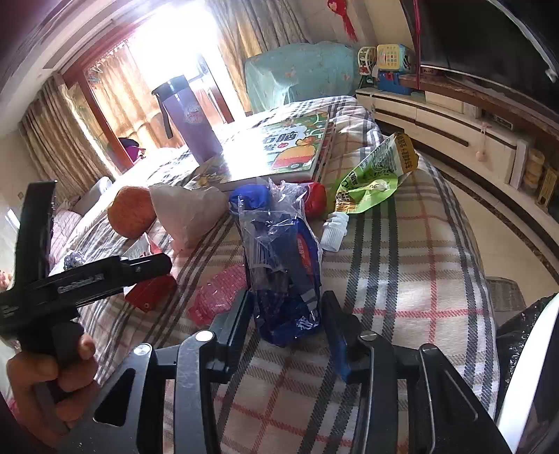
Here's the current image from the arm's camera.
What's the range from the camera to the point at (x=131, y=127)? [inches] 100.2
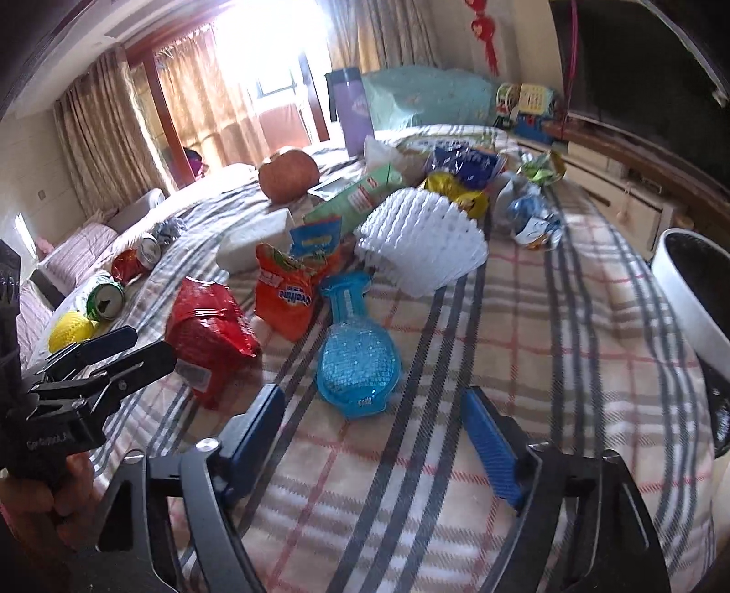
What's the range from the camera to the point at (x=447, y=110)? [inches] 52.1
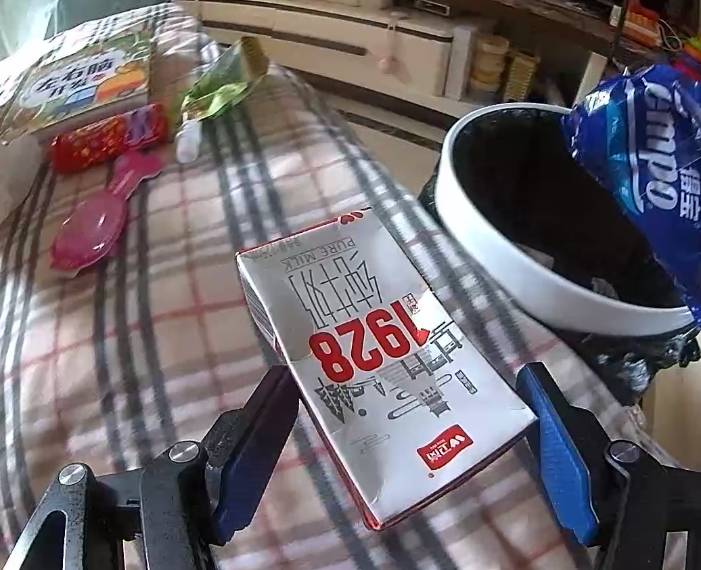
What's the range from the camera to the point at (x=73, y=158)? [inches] 9.4
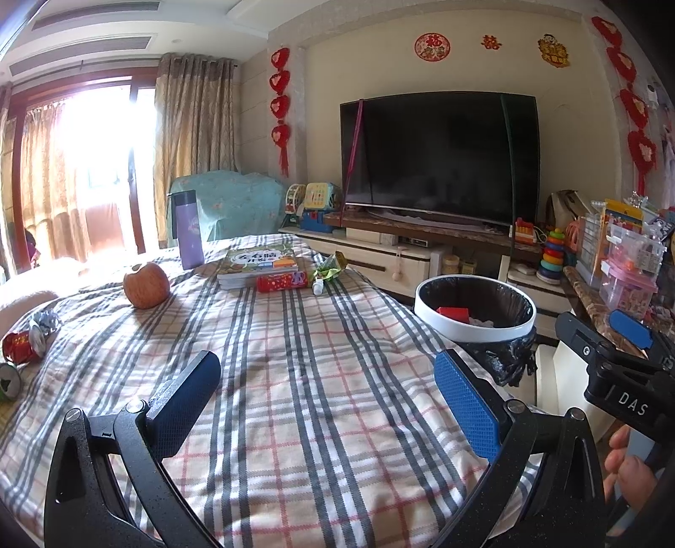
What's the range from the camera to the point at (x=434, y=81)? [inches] 45.6
